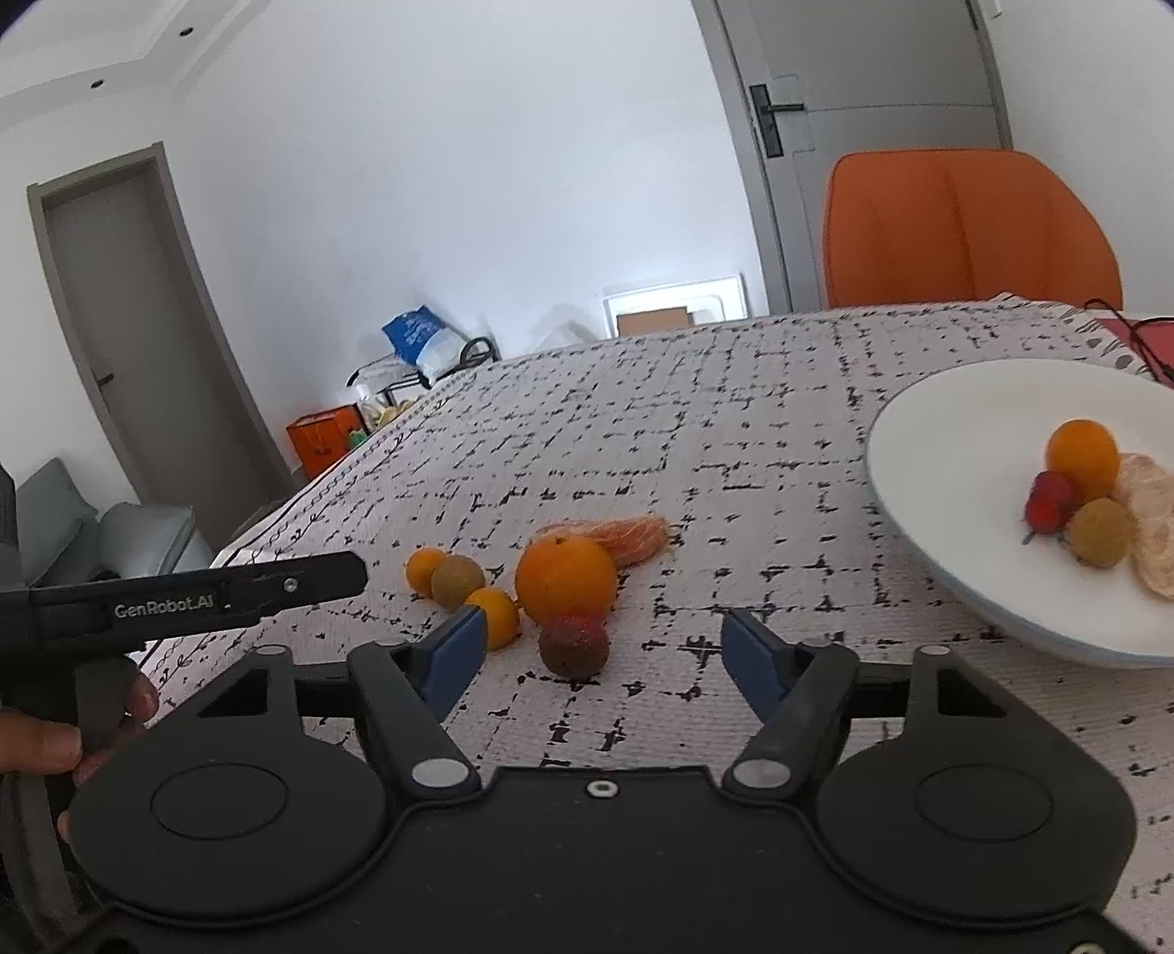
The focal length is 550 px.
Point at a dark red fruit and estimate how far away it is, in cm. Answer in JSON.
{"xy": [575, 645], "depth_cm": 18.4}
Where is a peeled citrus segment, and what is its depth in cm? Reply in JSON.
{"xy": [625, 536], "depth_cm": 23.6}
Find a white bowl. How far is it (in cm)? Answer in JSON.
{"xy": [954, 439], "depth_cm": 21.7}
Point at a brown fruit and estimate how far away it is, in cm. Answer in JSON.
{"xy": [455, 579], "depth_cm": 23.8}
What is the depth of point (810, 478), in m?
0.256
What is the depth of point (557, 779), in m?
0.057
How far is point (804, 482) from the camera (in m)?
0.255
